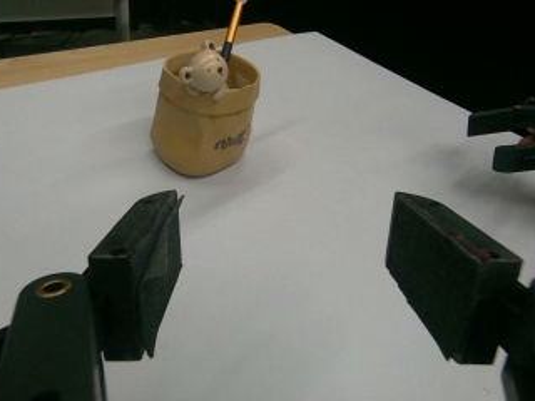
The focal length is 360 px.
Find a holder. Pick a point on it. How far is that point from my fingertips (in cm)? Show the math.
Where the fingertips would meet: at (280, 224), depth ~ 11.4 cm
Holder: at (203, 117), depth ~ 26.5 cm
Ahead = object depth - fingertip depth = 26.5 - 11.4 = 15.1 cm
Right of the fingertips ~ -4.3 cm
Down from the fingertips ~ -6.8 cm
Straight-line distance = sqrt(ahead**2 + right**2 + down**2) = sqrt(15.1**2 + (-4.3)**2 + (-6.8)**2) = 17.1 cm
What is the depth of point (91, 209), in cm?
25.9
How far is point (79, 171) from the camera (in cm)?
28.4
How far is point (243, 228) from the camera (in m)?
0.276
